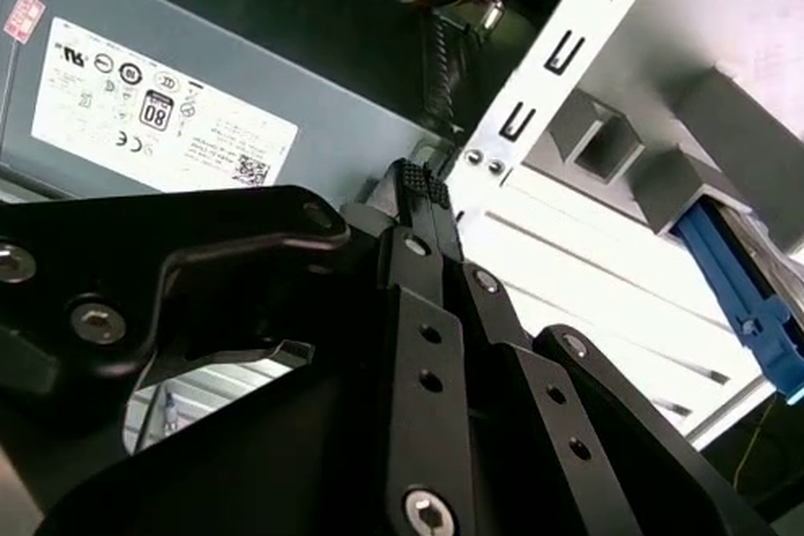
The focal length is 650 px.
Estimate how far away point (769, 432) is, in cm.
162.1
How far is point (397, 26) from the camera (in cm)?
27.0
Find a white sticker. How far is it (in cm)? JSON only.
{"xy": [116, 109], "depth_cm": 20.0}
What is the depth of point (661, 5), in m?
0.318
